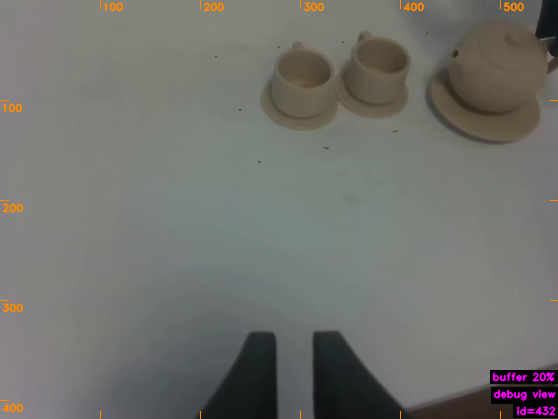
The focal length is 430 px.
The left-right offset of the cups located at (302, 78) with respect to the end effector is 1.0 inches right.
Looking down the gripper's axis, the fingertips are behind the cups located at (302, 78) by 13.8 inches.
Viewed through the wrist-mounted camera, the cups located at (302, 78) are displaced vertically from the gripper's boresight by 1.1 inches up.
